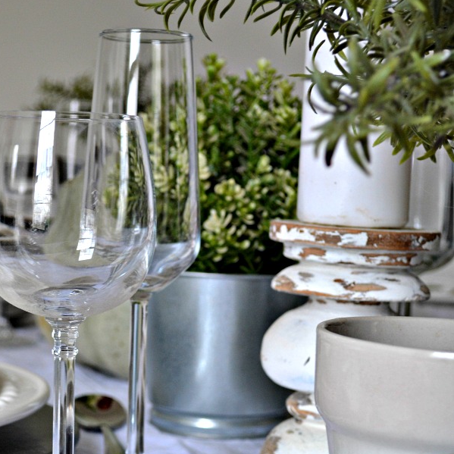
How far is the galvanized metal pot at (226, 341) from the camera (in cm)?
71.2
